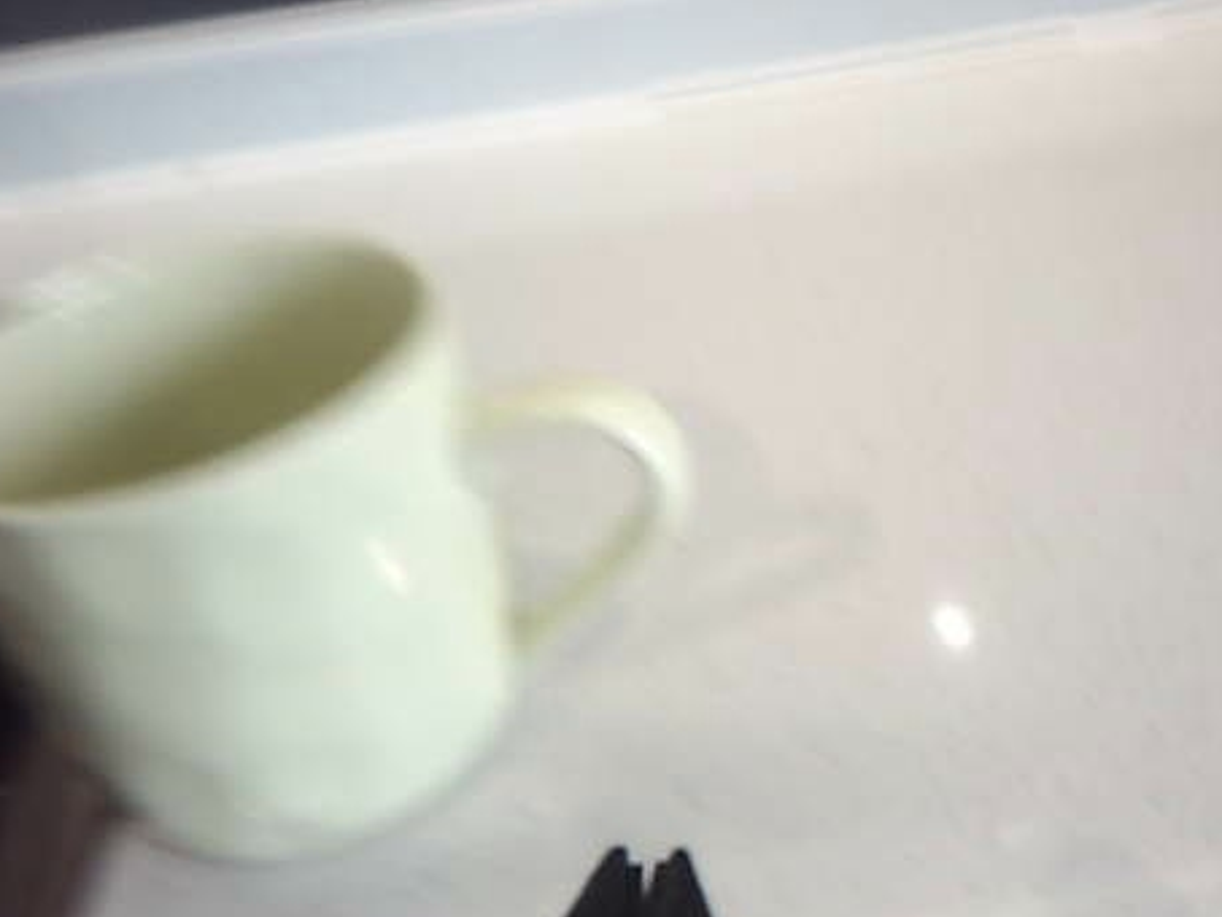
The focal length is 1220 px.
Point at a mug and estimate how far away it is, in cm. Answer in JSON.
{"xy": [198, 538], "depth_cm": 18.7}
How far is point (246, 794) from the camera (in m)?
0.222
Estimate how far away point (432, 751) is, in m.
0.234
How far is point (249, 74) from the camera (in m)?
0.507
